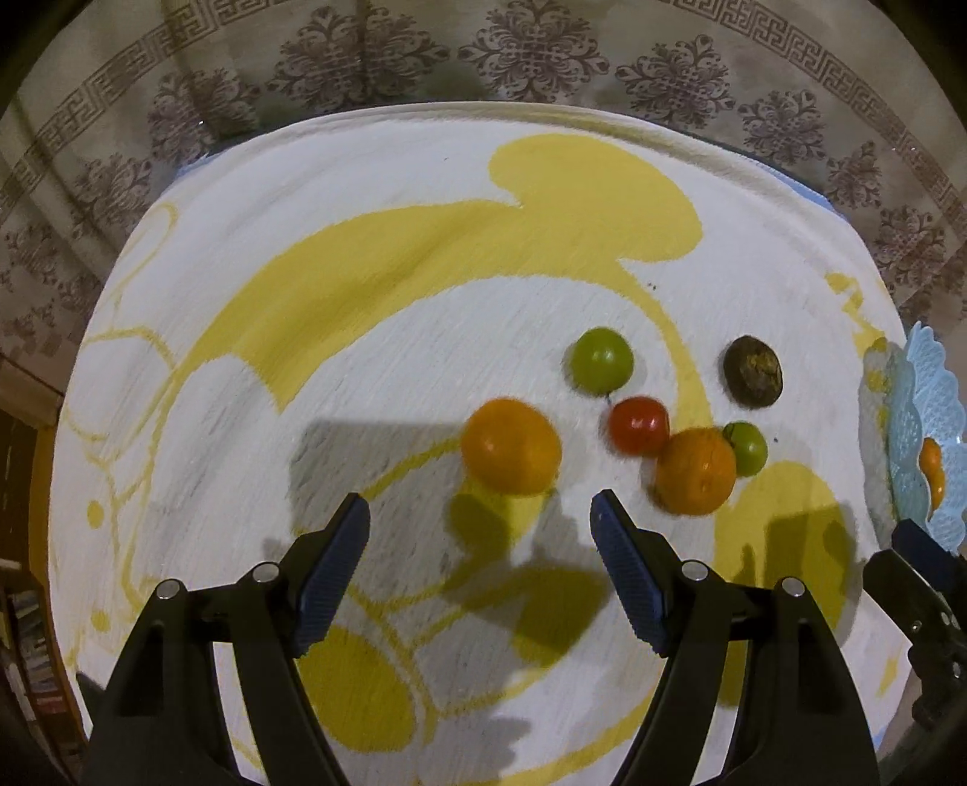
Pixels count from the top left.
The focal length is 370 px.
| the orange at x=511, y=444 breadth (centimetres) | 4.1 |
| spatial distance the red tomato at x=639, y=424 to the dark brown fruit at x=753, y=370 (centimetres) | 8.1 |
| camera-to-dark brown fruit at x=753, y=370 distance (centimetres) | 15.6 |
